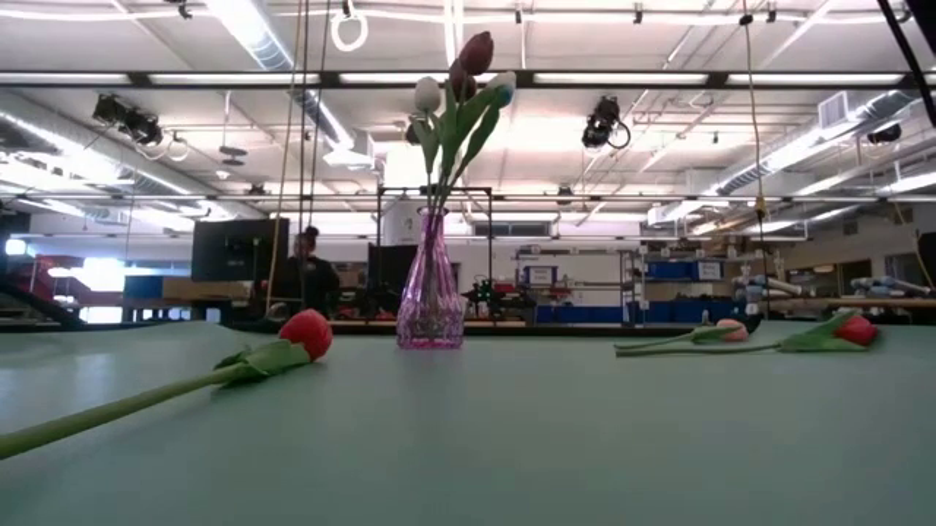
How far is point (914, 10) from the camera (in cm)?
36.7
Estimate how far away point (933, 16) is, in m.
0.360
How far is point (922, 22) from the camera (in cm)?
36.7
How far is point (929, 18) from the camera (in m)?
0.362
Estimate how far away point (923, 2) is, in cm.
36.1
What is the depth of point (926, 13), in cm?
36.2
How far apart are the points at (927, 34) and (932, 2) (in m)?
0.023
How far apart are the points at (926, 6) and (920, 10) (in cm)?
0.4
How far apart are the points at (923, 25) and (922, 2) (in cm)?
1.7
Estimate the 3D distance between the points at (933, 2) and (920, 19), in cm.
1.4
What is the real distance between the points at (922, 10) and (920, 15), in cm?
0.3
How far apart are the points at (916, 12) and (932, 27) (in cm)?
1.6
